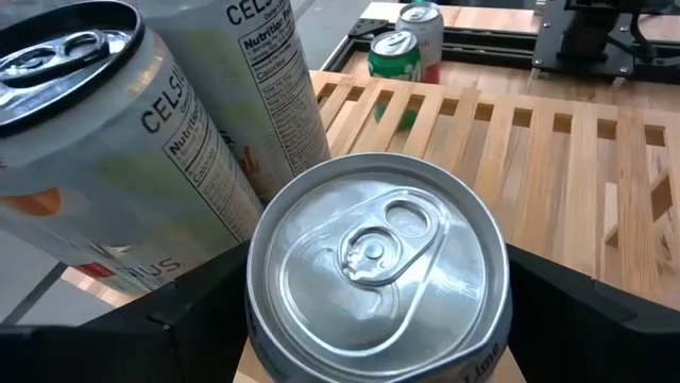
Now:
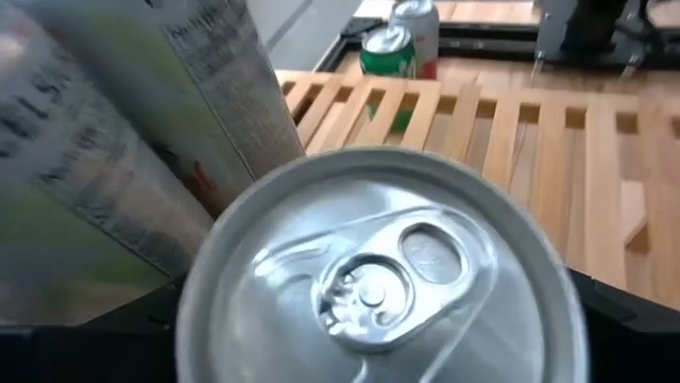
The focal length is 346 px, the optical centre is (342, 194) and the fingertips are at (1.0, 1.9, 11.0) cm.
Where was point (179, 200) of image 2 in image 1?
[236, 175]
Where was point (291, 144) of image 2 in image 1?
[320, 135]
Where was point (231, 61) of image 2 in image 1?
[283, 66]
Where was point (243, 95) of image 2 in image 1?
[290, 93]
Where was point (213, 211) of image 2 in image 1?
[256, 187]
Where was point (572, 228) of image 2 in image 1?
[554, 222]
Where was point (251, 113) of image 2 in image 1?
[293, 108]
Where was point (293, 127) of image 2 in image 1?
[322, 121]
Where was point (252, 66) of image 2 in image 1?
[298, 71]
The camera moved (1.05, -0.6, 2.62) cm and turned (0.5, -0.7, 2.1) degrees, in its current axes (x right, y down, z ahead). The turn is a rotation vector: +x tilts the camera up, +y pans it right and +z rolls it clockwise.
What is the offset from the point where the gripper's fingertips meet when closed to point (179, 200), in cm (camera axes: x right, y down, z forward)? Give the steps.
Match in image 1: (236, 175)
Lens distortion: small
With the camera's turn undone = (236, 175) rotated by (-0.5, 0.7, -2.1) degrees = (240, 182)
Shift in x = 240 - 179 = 61 px
Pixels from centre = 240 - 342 = -102 px
Depth = (focal length × move right - pixels from centre × move ahead) / shift = (346 × 1.05 - (-102) × 2.62) / 61 = (363.3 - (-267.24)) / 61 = 630.54 / 61 = 10.3 cm
Right of the camera = (x - centre x) × depth / focal length = (179 - 342) × 10.3 / 346 = -4.9 cm
Down from the camera = (y - centre y) × depth / focal length = (200 - 194) × 10.3 / 346 = 0.2 cm
From the fingertips = (right, down, depth) - fingertips = (-4.9, 0.2, 10.3) - (1.0, 1.9, 11.0) = (-5.9, -1.7, -0.7) cm
If I closed now, would that point be between the fingertips? no
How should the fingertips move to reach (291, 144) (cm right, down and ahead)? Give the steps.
Match in image 1: (320, 135)
Lens distortion: small
With the camera's turn undone = (320, 135) rotated by (-0.5, 0.7, -2.1) degrees = (322, 139)
Shift in x = 322 - 291 = 31 px
Pixels from centre = 322 - 342 = -20 px
Depth = (focal length × move right - pixels from centre × move ahead) / shift = (346 × 1.05 - (-20) × 2.62) / 31 = (363.3 - (-52.4)) / 31 = 415.7 / 31 = 13.4 cm
Right of the camera = (x - centre x) × depth / focal length = (291 - 342) × 13.4 / 346 = -2.0 cm
Down from the camera = (y - centre y) × depth / focal length = (144 - 194) × 13.4 / 346 = -1.9 cm
From the fingertips = (right, down, depth) - fingertips = (-2.0, -1.9, 13.4) - (1.0, 1.9, 11.0) = (-3.0, -3.8, 2.4) cm
If I closed now, would that point be between the fingertips? no
